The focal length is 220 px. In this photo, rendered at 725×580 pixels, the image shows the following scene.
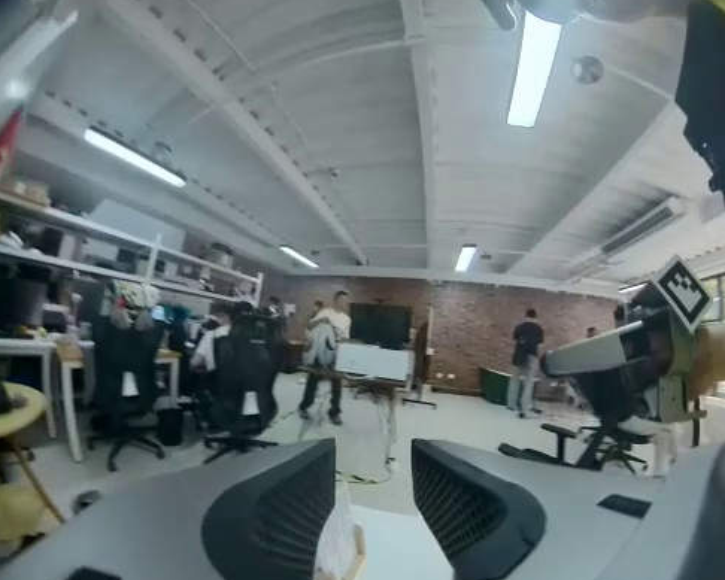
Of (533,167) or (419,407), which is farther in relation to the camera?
(419,407)

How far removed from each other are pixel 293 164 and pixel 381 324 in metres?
3.02

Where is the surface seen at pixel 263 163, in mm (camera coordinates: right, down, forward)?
(-1163, -1514, 2474)

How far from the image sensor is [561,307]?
12.924 feet

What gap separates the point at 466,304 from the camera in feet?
15.03

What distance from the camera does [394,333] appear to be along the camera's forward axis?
4222mm

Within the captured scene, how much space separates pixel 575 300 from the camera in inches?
152.61

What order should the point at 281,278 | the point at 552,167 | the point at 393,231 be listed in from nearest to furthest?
the point at 552,167 < the point at 393,231 < the point at 281,278

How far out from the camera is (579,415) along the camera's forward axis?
8.456 feet

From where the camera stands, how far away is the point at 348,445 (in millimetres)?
1868

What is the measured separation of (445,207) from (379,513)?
3.27 metres

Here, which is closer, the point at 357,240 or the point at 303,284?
the point at 357,240

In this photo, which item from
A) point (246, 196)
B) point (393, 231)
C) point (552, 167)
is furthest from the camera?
point (393, 231)

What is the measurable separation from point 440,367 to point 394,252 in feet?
8.51

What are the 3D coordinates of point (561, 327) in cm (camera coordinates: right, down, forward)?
(431.2, 66.4, 384.5)

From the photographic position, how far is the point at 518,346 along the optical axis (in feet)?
10.08

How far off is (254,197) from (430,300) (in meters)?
3.83

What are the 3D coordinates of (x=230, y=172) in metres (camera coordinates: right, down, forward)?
(-1.674, -1.541, 2.610)

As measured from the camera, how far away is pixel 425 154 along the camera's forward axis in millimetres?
1912

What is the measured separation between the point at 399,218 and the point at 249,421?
3.17 m

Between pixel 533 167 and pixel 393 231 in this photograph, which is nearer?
pixel 533 167

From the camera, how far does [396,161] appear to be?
2.30m

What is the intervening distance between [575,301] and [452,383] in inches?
133.57
